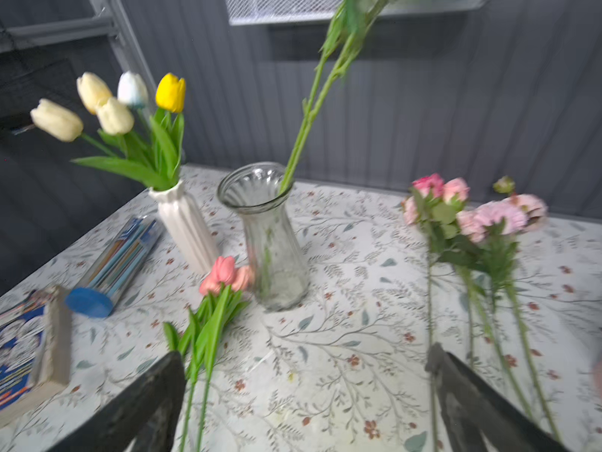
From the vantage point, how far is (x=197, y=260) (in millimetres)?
478

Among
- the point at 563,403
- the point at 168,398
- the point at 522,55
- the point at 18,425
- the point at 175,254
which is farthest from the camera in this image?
the point at 175,254

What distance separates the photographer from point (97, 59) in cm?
64.1

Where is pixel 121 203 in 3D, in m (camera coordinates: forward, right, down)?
(0.760, -0.521, -0.062)

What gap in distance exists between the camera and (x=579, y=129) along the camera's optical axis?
0.41 m

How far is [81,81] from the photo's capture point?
0.32m

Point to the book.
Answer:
(4, 352)

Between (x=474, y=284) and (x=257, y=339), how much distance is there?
367 mm

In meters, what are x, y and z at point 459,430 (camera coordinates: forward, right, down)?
(0.080, 0.051, 0.061)

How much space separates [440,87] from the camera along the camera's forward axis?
18.36 inches

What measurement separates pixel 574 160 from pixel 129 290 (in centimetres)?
87.1

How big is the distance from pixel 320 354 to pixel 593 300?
0.43 m

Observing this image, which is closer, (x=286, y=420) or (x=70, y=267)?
(x=286, y=420)

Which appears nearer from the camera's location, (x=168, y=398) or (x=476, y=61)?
(x=168, y=398)

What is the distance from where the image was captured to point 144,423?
0.253 feet

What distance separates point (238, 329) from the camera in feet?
1.38

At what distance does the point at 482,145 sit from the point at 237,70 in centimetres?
56.1

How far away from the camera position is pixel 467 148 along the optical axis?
50.7cm
